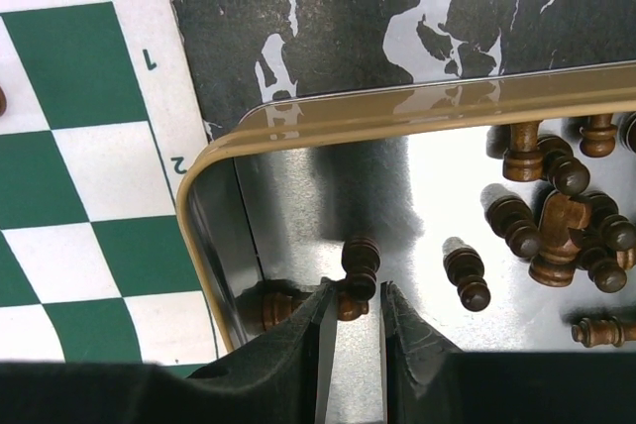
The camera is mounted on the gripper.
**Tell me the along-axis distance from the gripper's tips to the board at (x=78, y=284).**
About 2.3 centimeters.

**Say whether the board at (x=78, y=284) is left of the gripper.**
Yep.

